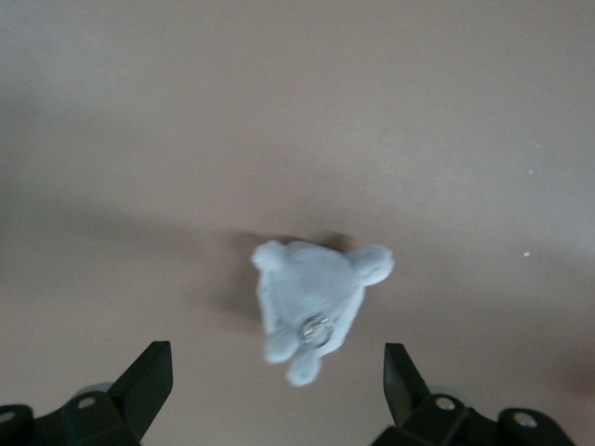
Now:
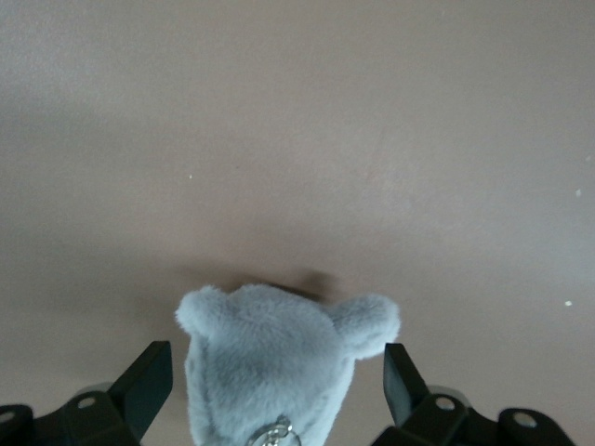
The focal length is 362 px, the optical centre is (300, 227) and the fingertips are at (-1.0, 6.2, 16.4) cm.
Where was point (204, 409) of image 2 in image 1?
[273, 310]
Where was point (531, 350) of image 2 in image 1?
[498, 289]
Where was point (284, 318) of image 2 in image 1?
[317, 259]
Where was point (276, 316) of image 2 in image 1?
[313, 258]
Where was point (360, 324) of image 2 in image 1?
[366, 262]
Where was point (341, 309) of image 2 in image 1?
[354, 254]
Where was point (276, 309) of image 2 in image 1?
[313, 254]
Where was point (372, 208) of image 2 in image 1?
[375, 188]
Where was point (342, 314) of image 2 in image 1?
[355, 257]
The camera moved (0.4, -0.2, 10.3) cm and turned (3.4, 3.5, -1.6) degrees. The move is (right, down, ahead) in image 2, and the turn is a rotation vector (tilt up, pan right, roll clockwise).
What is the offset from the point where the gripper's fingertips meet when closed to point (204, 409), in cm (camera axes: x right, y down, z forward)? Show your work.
Same point in image 1: (273, 310)
Lens distortion: small
With the camera's turn undone = (273, 310) rotated by (-3.4, -3.5, 1.6) degrees = (247, 332)
Disparity in y = 332 - 409 = -77 px
Pixels from centre = 332 - 227 = 105 px
Depth = (focal length * move down - pixels from centre * move ahead) / disparity = (362 * (-0.2) - 105 * 10.3) / (-77) = (-72.4 - 1081.5) / (-77) = -1153.9 / (-77) = 15.0 cm
Right of the camera = (x - centre x) * depth / focal length = (204 - 300) * 15.0 / 362 = -4.0 cm
Down from the camera = (y - centre y) * depth / focal length = (409 - 227) * 15.0 / 362 = 7.5 cm
Offset = (right, down, depth) - fingertips = (-4.0, 7.5, 15.0) - (-1.0, 6.2, 16.4) = (-3.0, 1.3, -1.4) cm
Between the fingers? maybe
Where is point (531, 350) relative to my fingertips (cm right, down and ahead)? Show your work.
Same point in image 1: (498, 289)
Lens distortion: small
With the camera's turn undone = (498, 289) rotated by (-3.4, -3.5, 1.6) degrees = (470, 314)
Disparity in x = 470 - 531 = -61 px
Pixels from centre = 470 - 300 = 170 px
Depth = (focal length * move right - pixels from centre * move ahead) / disparity = (362 * 0.4 - 170 * 10.3) / (-61) = (144.8 - 1751) / (-61) = -1606.2 / (-61) = 26.3 cm
Right of the camera ≈ 17.0 cm
Down from the camera ≈ 9.1 cm
Offset = (right, down, depth) - fingertips = (17.0, 9.1, 26.3) - (-1.0, 6.2, 16.4) = (18.0, 2.9, 9.9) cm
Between the fingers? no
